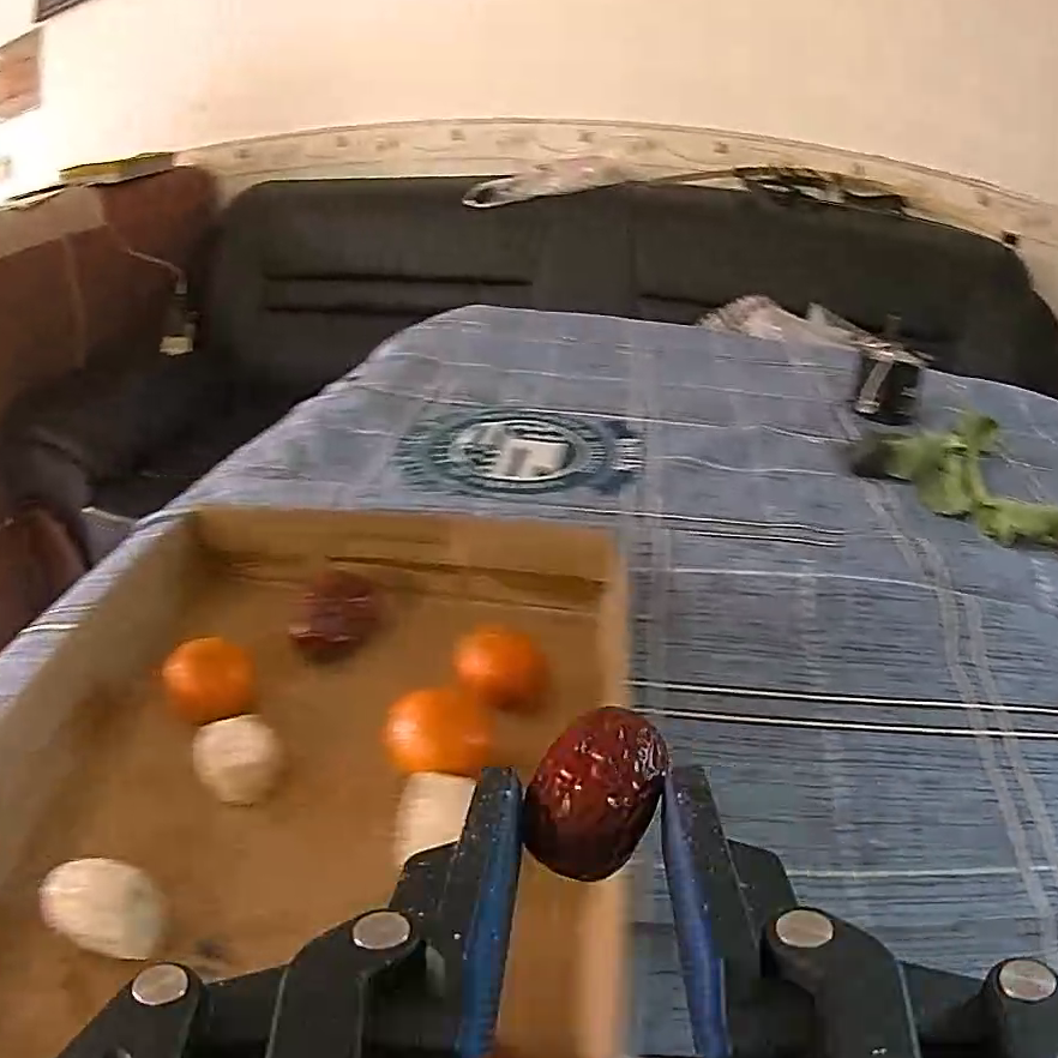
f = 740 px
Figure out the length of the wrinkled dark date @ (x=593, y=792).
29 mm
Tell me which of the cardboard tray and the wrinkled dark date @ (x=593, y=792) is more distant from the lens.
The cardboard tray
What's the actual width across the wrinkled dark date @ (x=593, y=792)?
20 mm
What distance separates the white chunk @ (x=100, y=906) from the camera?
157 mm
